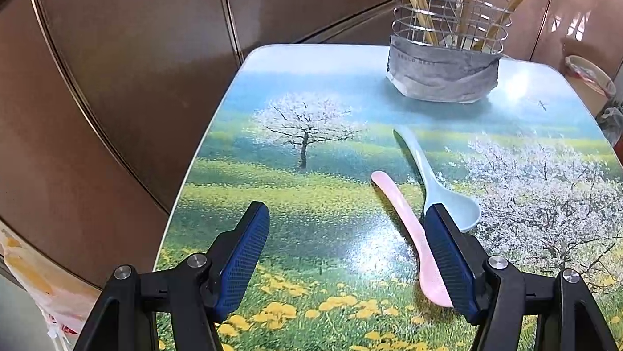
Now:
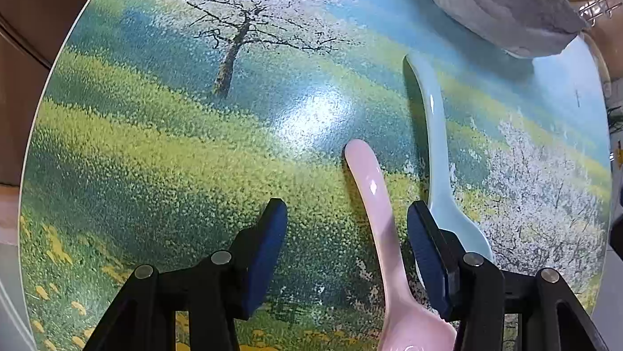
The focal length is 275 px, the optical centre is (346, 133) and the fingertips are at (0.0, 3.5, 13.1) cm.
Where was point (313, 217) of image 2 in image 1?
[362, 212]
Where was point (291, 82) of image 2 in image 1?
[336, 155]
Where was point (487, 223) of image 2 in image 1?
[479, 199]
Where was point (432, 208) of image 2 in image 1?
[428, 192]
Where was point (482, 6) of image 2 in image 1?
[426, 84]
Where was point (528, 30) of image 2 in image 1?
[459, 81]
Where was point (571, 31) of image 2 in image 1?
[486, 65]
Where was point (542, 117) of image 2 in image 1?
[506, 129]
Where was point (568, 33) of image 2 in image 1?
[485, 67]
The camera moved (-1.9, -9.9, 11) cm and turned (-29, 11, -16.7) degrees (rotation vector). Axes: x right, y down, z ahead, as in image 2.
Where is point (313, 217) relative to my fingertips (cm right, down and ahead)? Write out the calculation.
Match in image 1: (362, 212)
Lens distortion: small
Without the rotation = (362, 212) rotated by (29, -11, 16.7) degrees = (306, 65)
Shift in y = 65 - 217 = -152 px
Pixels from centre = 65 - 133 = -68 px
Depth = (focal length * move down - pixels from centre * move ahead) / shift = (275 * (-9.9) - (-68) * 11) / (-152) = (-2722.5 - (-748)) / (-152) = -1974.5 / (-152) = 13.0 cm
Right of the camera = (x - centre x) * depth / focal length = (313 - 346) * 13.0 / 275 = -1.6 cm
Down from the camera = (y - centre y) * depth / focal length = (217 - 133) * 13.0 / 275 = 4.0 cm
From the fingertips = (right, down, depth) - fingertips = (-1.6, 4.0, 13.0) - (0.0, 3.5, 13.1) = (-1.6, 0.5, -0.1) cm
If I closed now, would that point be between the fingertips? yes
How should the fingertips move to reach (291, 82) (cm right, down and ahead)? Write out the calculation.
Match in image 1: (336, 155)
Lens distortion: small
Without the rotation = (336, 155) rotated by (29, -11, 16.7) degrees = (294, -5)
Shift in y = -5 - 82 = -87 px
Pixels from centre = -5 - 133 = -138 px
Depth = (focal length * move down - pixels from centre * move ahead) / shift = (275 * (-9.9) - (-138) * 11) / (-87) = (-2722.5 - (-1518)) / (-87) = -1204.5 / (-87) = 13.8 cm
Right of the camera = (x - centre x) * depth / focal length = (291 - 346) * 13.8 / 275 = -2.8 cm
Down from the camera = (y - centre y) * depth / focal length = (82 - 133) * 13.8 / 275 = -2.6 cm
From the fingertips = (right, down, depth) - fingertips = (-2.8, -2.6, 13.8) - (0.0, 3.5, 13.1) = (-2.8, -6.1, 0.7) cm
If I closed now, would that point be between the fingertips? no
